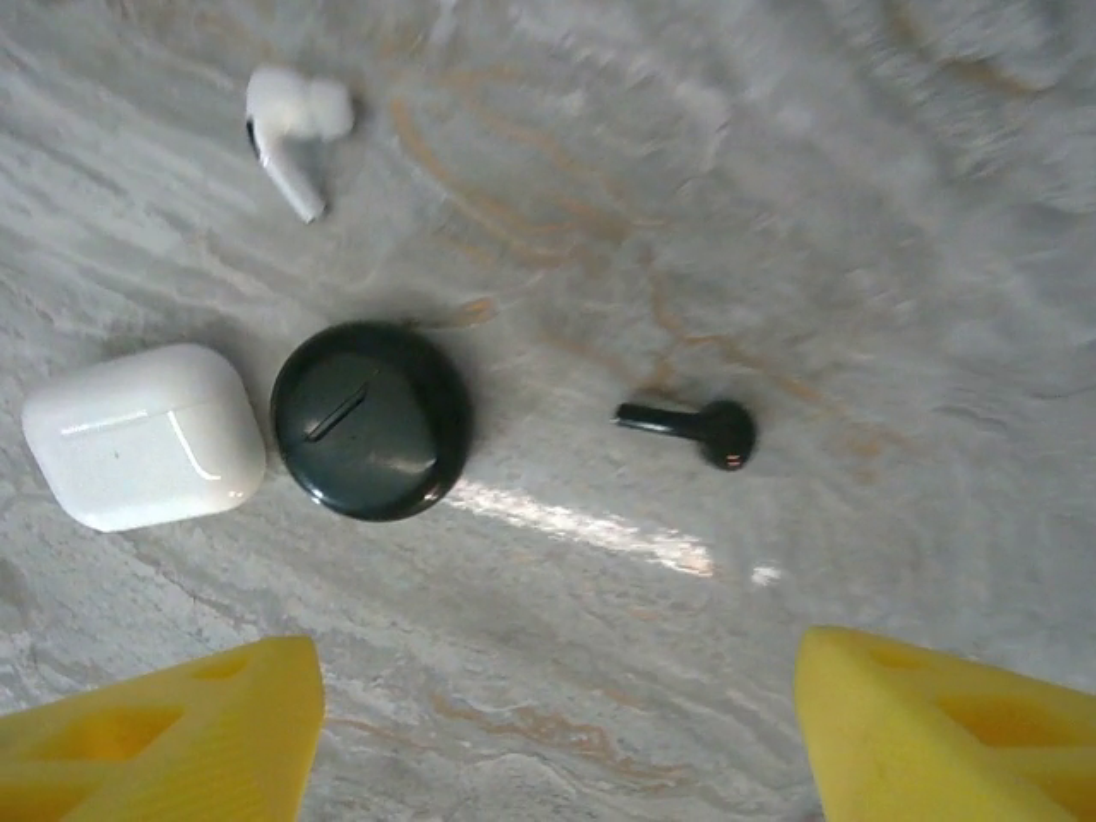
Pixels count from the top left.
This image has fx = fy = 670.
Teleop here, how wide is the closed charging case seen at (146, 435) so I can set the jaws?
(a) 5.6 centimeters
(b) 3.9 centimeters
(a)
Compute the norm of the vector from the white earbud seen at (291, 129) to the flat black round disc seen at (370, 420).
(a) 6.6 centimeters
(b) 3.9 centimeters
(a)
